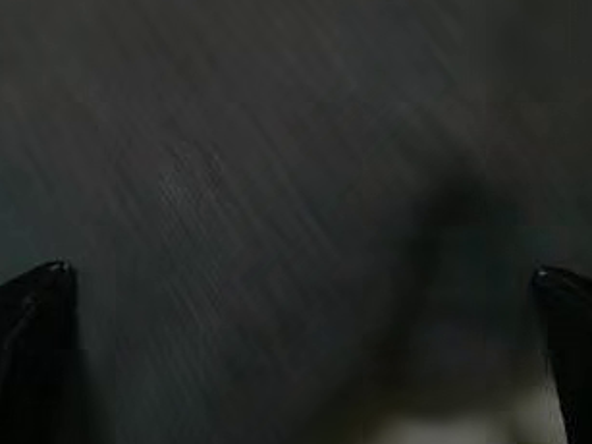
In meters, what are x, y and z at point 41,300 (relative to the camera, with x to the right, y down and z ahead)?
(-0.031, 0.009, 0.092)

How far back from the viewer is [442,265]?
11.1cm

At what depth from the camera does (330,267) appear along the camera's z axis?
4.18 inches

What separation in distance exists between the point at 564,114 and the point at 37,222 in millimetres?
76

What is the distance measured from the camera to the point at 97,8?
0.392 feet

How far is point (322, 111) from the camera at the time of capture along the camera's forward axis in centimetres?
10.9

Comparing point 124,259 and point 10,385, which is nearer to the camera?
point 10,385

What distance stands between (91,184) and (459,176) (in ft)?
0.168

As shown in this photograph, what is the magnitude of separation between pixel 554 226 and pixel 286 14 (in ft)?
0.162

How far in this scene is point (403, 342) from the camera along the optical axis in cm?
11.6

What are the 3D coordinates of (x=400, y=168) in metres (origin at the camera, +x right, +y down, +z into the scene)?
(0.014, -0.007, 0.107)

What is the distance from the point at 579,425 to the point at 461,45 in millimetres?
53

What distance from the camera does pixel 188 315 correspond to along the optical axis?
10.6 centimetres

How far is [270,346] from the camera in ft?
0.355

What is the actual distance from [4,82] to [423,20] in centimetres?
6.4

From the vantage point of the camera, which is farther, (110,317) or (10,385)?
(110,317)

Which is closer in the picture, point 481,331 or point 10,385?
point 10,385

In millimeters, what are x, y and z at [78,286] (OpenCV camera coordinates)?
(-30, 9, 104)

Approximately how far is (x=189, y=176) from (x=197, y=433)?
1.41 inches

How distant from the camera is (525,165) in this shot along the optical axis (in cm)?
11.0

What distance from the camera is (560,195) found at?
0.367 feet
